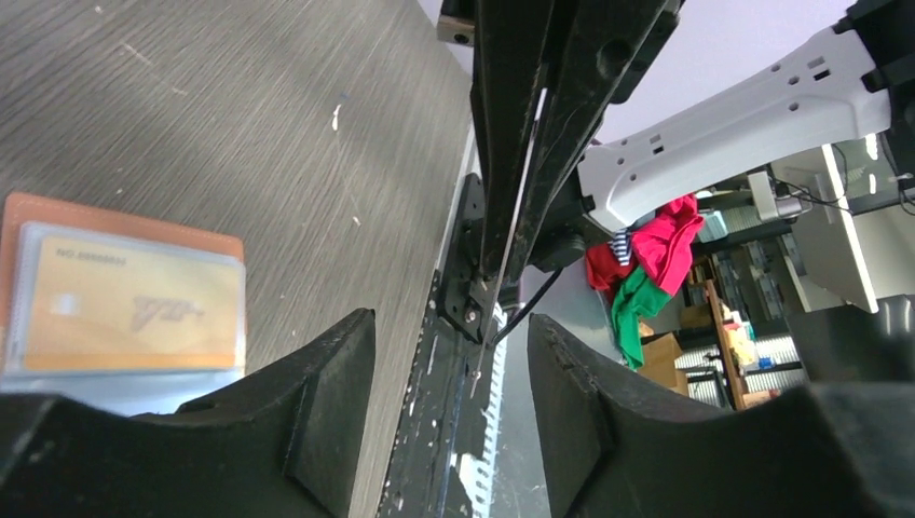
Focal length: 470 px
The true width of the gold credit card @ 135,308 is 57 mm.
